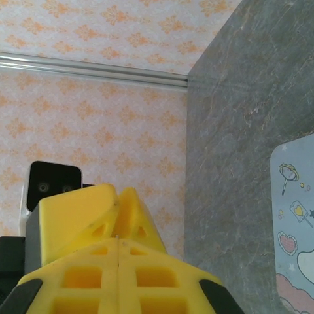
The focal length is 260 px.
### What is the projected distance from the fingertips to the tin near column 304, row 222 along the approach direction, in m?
0.074 metres

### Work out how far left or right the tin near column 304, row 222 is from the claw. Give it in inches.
right 5.2 inches

